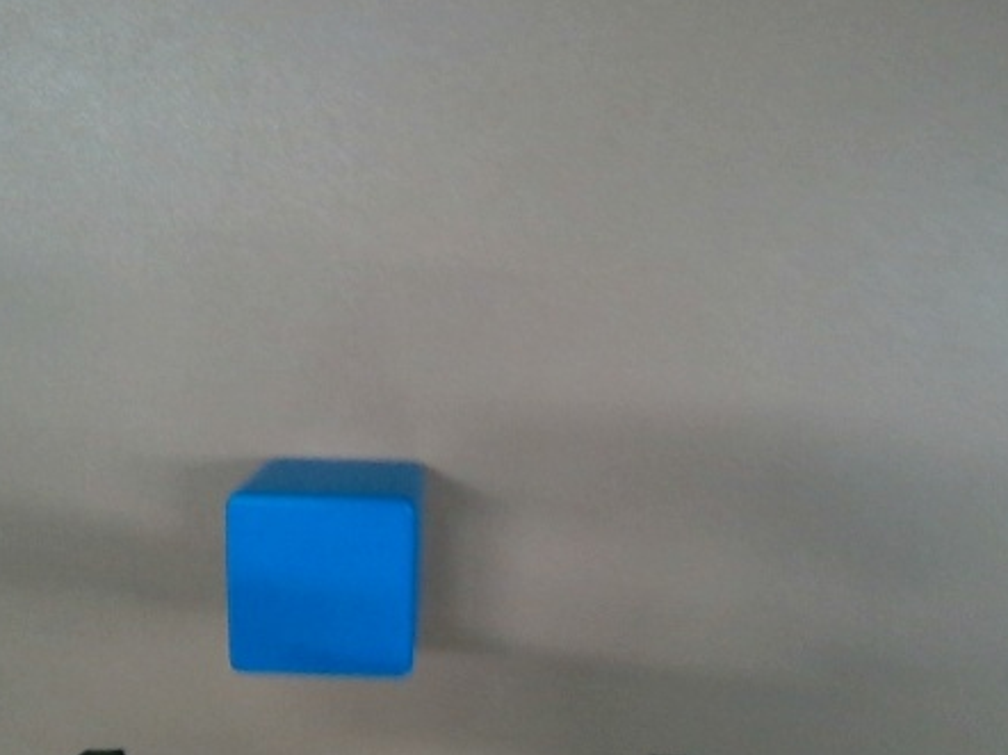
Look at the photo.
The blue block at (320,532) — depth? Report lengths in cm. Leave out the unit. 22.2
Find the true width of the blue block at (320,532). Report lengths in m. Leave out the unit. 0.048
